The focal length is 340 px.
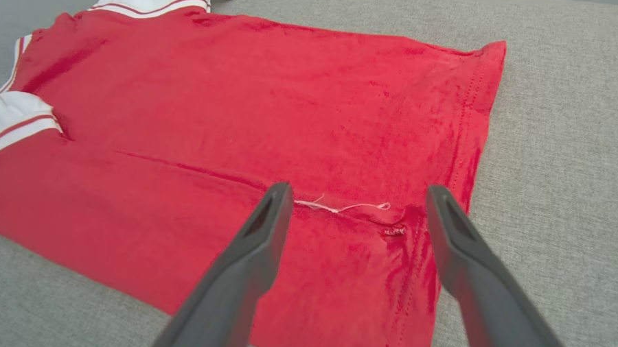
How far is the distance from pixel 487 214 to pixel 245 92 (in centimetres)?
19.3

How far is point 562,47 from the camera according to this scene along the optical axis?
0.810 ft

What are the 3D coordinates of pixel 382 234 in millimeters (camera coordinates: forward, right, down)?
(185, 40, 34)

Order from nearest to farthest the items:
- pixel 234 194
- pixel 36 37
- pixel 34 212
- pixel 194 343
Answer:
pixel 194 343
pixel 234 194
pixel 34 212
pixel 36 37

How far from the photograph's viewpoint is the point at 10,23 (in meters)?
0.440

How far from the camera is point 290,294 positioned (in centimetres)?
17.9

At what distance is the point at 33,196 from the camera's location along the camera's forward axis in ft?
0.816

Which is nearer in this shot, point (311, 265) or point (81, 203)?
point (311, 265)

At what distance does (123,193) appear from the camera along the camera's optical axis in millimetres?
237

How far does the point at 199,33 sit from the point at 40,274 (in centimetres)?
22.3

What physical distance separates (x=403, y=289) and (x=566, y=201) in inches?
4.22

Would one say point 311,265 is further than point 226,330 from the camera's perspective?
Yes

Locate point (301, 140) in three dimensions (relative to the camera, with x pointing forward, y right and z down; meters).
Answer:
(0.231, -0.005, -0.022)

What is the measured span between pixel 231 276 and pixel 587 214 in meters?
0.195

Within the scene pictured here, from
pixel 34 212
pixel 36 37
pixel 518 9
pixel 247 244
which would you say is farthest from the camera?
pixel 36 37

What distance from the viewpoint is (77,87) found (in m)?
0.314

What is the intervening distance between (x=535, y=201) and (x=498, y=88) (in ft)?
0.306

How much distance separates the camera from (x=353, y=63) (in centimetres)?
26.2

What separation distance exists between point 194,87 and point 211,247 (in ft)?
0.470

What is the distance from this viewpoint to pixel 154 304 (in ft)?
0.645

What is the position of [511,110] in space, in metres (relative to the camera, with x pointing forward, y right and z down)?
(0.217, 0.138, -0.043)

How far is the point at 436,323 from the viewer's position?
0.528 ft
